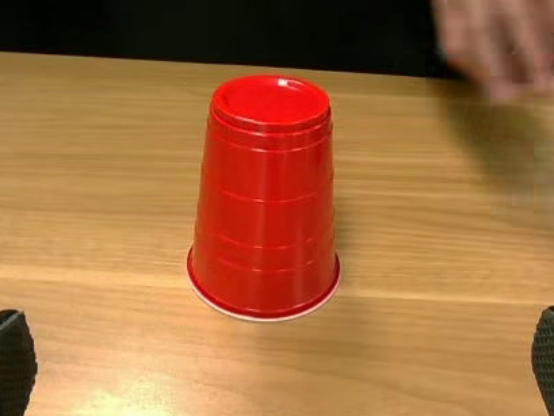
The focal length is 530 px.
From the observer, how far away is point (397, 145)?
467mm

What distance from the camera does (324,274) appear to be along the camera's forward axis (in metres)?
0.311

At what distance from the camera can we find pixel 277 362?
27.6 centimetres

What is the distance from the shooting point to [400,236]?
36.3 cm

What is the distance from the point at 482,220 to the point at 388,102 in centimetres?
20.0

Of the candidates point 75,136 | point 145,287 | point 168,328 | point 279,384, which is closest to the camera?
point 279,384

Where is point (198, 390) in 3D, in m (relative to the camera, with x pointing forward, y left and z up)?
(0.261, 0.037, -0.087)

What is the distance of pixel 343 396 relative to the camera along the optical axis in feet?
0.859

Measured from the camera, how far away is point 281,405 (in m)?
0.256

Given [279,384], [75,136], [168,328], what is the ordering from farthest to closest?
1. [75,136]
2. [168,328]
3. [279,384]

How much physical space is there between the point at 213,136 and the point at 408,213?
0.177 m

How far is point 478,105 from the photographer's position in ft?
1.802

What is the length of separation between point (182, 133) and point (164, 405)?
0.264m

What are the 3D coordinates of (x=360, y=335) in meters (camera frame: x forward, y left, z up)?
(0.292, -0.045, -0.068)

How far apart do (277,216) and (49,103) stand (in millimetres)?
325

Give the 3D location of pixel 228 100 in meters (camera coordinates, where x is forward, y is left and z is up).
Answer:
(0.270, 0.025, 0.055)

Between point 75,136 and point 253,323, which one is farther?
point 75,136

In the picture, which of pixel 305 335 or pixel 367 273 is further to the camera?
pixel 367 273

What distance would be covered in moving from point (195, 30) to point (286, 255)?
0.443 meters

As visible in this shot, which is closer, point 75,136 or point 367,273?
point 367,273

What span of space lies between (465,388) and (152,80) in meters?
0.427

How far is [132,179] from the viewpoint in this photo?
40.1 centimetres

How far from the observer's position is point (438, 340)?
0.960 ft
